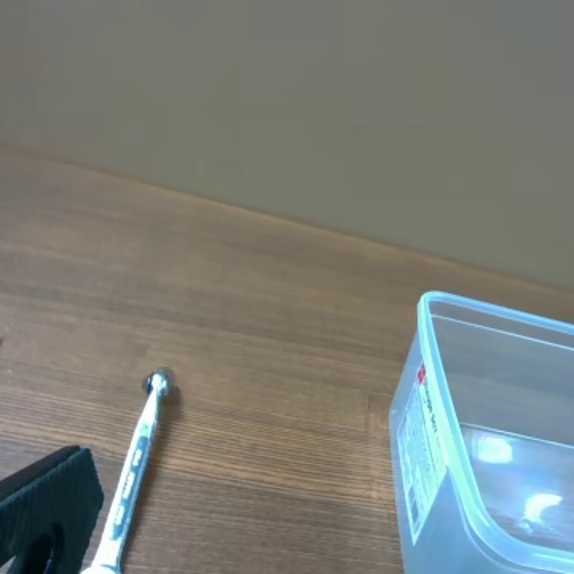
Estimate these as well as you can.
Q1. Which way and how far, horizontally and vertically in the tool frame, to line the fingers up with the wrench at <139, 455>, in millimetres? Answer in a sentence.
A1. Shift 108 millimetres left and 124 millimetres down.

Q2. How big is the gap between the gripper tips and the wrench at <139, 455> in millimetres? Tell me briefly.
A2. 211 millimetres in a straight line.

